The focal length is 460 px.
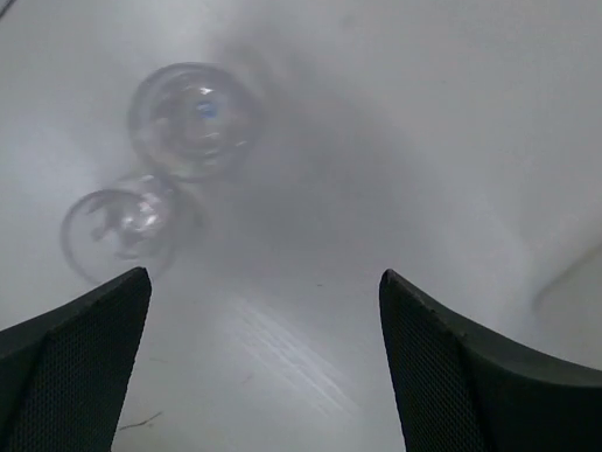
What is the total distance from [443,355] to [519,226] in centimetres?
31.9

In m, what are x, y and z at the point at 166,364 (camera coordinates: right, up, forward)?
(-0.112, -0.116, 0.376)

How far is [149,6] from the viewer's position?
0.286 metres

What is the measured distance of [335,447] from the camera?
1.405 ft

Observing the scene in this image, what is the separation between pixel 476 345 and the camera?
8.8cm

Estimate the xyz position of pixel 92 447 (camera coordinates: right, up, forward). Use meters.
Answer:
(-0.048, -0.051, 0.103)

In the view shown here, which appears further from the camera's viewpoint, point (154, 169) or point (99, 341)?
point (154, 169)

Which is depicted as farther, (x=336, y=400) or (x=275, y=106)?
(x=336, y=400)

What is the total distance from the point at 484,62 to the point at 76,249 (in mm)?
324

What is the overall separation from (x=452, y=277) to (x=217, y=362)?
20.7cm

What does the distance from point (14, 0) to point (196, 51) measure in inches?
4.55

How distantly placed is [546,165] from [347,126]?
0.160 m

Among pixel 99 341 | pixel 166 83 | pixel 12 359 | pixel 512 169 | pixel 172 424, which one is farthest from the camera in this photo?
pixel 172 424

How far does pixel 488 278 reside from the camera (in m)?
0.385

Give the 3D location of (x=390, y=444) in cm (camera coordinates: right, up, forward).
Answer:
(8.4, -20.6, 43.4)

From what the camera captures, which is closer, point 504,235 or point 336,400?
point 504,235

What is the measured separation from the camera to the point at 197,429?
40.2cm

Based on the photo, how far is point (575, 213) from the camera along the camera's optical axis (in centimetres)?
37.5

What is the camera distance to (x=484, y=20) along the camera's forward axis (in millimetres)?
315

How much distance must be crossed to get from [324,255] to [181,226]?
112mm

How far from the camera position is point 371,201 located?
350 millimetres

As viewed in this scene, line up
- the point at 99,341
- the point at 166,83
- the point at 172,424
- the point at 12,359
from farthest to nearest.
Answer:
the point at 172,424 > the point at 166,83 > the point at 99,341 > the point at 12,359

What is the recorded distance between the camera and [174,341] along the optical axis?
369 millimetres
